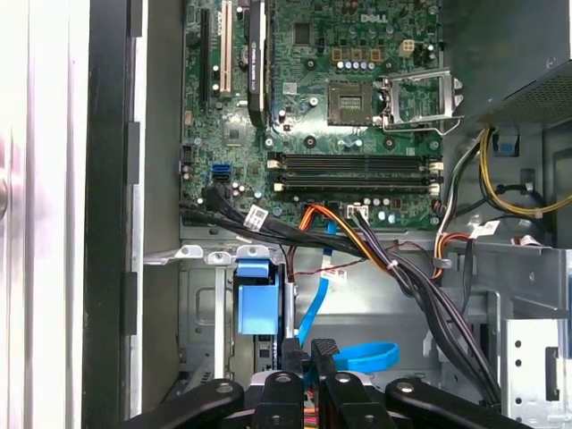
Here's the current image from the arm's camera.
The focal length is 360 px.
Find the distance between pixel (327, 96) and the camera. I need it in metres. 0.335
Which one is less deep in the scene, pixel (510, 317) or pixel (301, 307)? pixel (510, 317)
Under 0.1 metres from the camera, pixel (446, 348)? no
